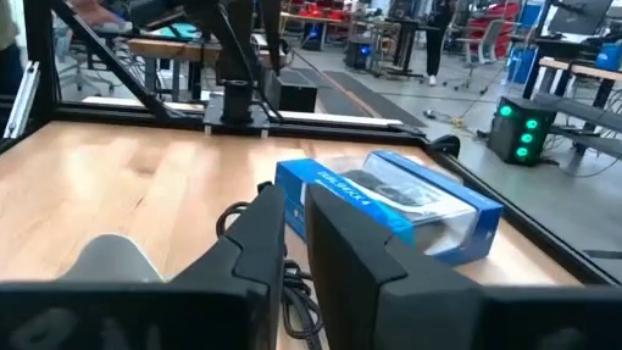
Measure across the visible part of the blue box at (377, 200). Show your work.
Actual size ≈ 24.9 cm
Edge pixels: (276, 182), (497, 222)
Size in pixels = √((497 - 276)² + (222 - 182)²) = 225 px
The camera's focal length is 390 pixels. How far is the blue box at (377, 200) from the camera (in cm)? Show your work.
Depth = focal length × actual size / size in pixels = 390 × 24.9 / 225 = 43.2 cm
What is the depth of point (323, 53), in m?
6.036
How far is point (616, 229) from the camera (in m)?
2.733
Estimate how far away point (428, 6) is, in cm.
551.5
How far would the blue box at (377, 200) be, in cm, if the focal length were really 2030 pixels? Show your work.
Depth = focal length × actual size / size in pixels = 2030 × 24.9 / 225 = 224.7 cm
